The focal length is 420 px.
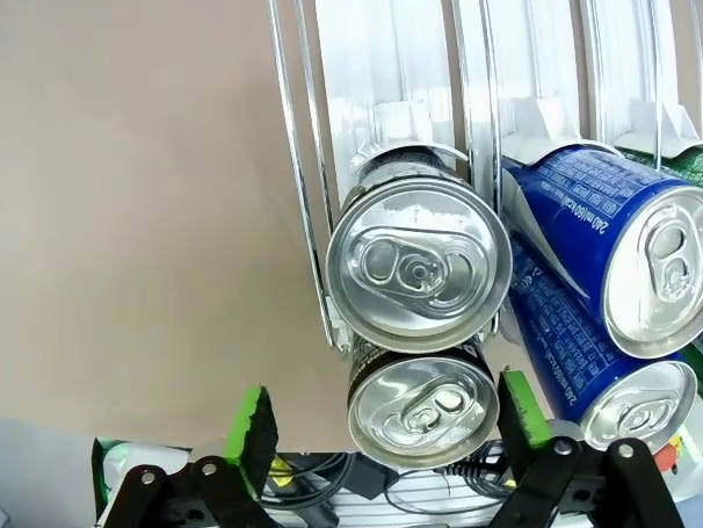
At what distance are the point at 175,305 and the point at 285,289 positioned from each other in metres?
0.082

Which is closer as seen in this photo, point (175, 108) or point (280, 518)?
point (175, 108)

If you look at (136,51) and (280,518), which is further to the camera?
(280,518)

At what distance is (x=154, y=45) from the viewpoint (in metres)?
0.207

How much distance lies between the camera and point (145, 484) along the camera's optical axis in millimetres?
91

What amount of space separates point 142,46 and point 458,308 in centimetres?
23.0

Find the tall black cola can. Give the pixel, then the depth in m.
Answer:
(424, 409), 0.134 m

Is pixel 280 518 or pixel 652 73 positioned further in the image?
pixel 280 518

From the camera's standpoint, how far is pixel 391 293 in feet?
0.393

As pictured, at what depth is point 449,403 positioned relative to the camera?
0.134 meters

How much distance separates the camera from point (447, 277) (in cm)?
11.7

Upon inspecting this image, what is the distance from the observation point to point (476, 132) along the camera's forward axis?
0.211 meters

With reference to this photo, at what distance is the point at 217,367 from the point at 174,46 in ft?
0.714

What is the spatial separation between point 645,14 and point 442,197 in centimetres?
20.9

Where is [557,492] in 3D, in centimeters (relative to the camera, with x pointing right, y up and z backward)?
(4.6, -5.0, -7.6)

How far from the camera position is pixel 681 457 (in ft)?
1.389

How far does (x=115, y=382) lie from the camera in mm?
306

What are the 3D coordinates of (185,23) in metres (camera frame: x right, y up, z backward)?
(-0.096, 0.139, -0.202)
